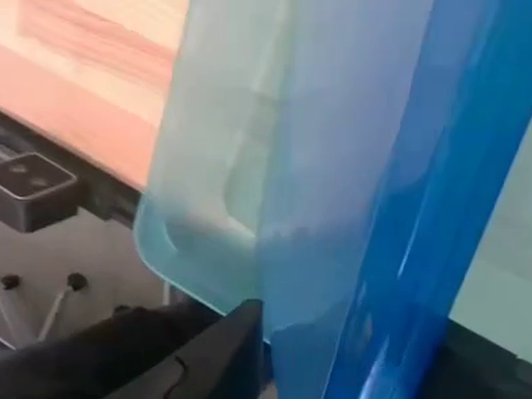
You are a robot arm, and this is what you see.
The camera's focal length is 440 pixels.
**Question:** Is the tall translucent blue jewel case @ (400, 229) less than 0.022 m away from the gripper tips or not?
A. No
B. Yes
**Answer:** A

